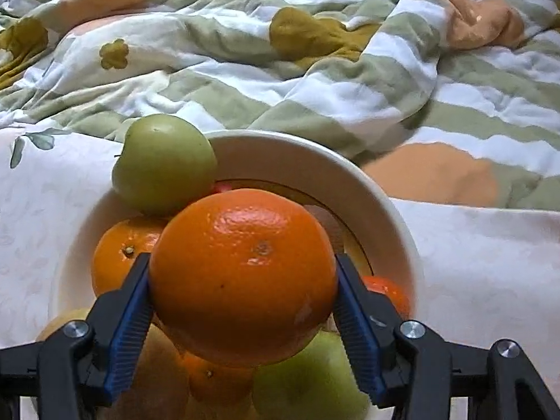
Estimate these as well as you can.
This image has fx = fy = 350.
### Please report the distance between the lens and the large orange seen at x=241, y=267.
8.8 cm.

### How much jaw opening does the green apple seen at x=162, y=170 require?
5.1 cm.

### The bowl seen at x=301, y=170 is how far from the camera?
20.2 cm.

